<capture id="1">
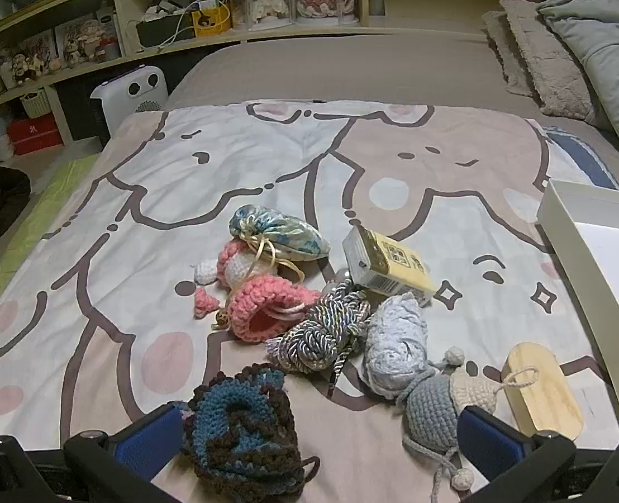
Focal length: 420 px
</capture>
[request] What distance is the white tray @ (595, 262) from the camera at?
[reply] 29.7 cm
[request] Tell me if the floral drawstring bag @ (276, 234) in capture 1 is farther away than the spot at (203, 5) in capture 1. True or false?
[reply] False
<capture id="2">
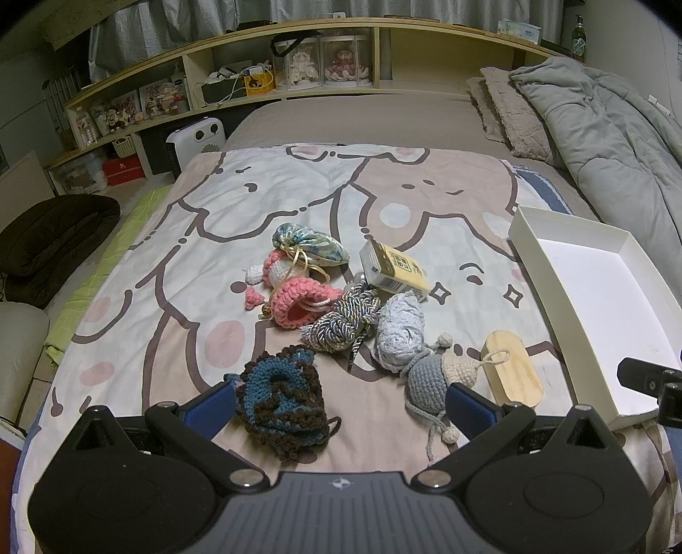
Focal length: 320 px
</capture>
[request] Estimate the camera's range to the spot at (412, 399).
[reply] 25.6 cm
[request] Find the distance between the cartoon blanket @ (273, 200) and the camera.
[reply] 48.6 cm
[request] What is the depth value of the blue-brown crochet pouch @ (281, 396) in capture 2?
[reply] 22.3 cm
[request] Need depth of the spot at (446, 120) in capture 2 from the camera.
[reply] 78.7 cm
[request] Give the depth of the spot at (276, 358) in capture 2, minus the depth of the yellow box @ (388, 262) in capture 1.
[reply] -9.5 cm
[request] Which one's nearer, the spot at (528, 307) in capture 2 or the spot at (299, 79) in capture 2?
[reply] The spot at (528, 307) in capture 2
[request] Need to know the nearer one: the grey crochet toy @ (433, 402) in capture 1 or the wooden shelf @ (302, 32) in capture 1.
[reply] The grey crochet toy
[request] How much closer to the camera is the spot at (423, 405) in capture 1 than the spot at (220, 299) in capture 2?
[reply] 11.0 cm
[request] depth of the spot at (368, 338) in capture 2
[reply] 31.3 cm
